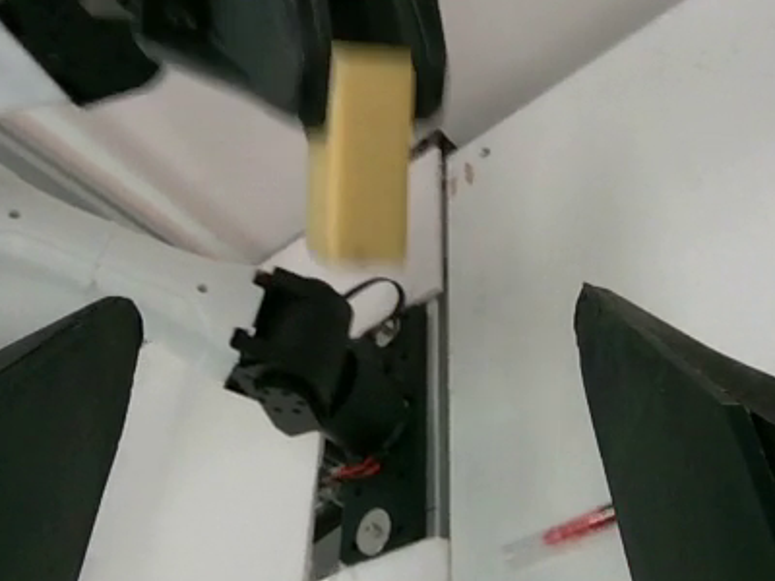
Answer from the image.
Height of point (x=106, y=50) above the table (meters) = 0.328
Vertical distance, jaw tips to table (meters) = 0.279
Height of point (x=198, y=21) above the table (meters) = 0.329
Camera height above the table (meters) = 0.355
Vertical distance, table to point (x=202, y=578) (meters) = 0.000
